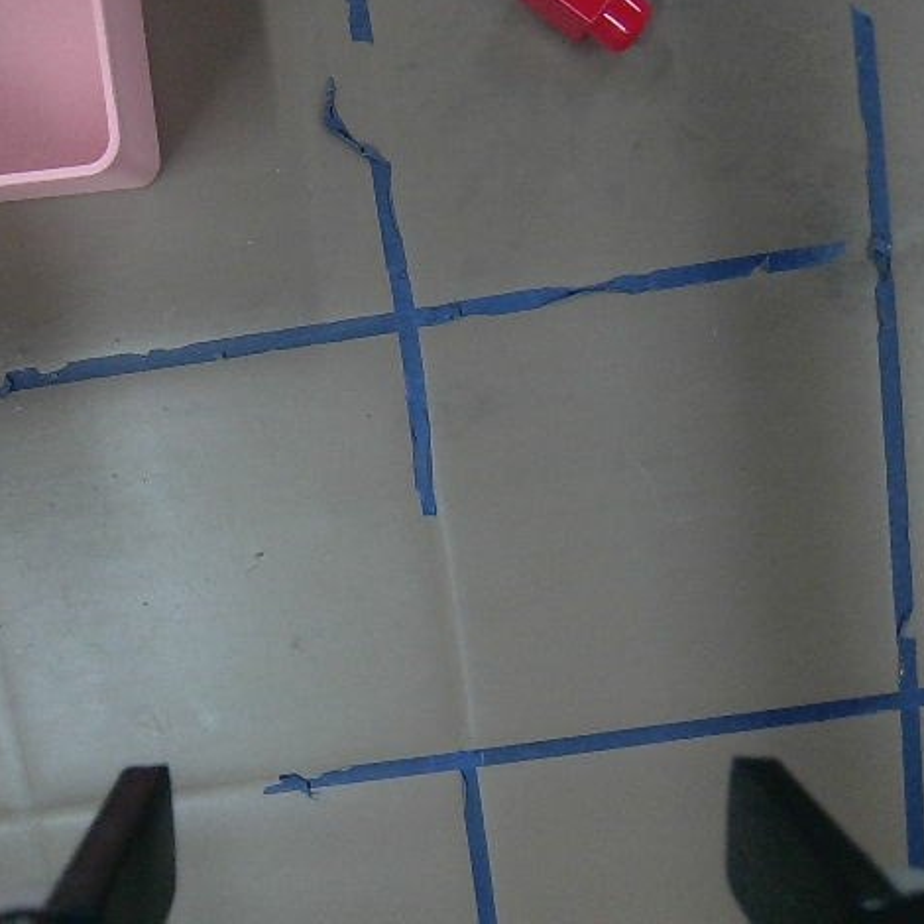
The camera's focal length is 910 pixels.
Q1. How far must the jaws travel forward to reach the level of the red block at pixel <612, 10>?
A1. around 27.3 centimetres

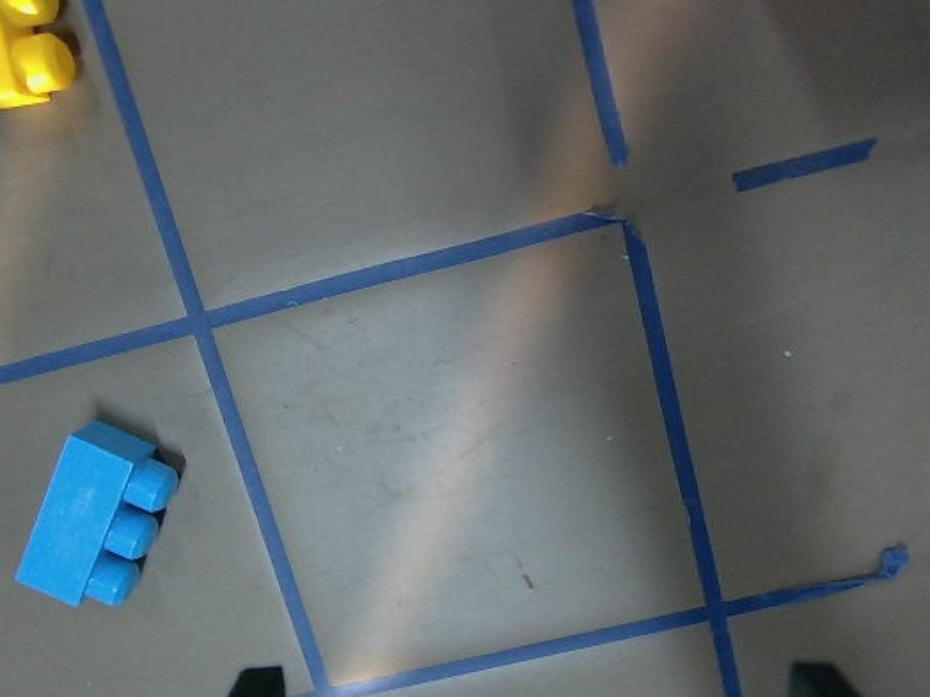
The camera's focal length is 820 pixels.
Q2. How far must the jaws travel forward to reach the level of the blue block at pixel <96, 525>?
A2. around 27.5 centimetres

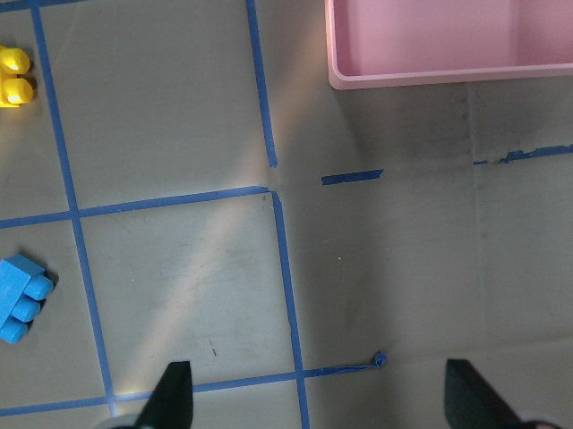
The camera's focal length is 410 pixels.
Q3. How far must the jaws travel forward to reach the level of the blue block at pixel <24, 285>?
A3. around 31.3 centimetres

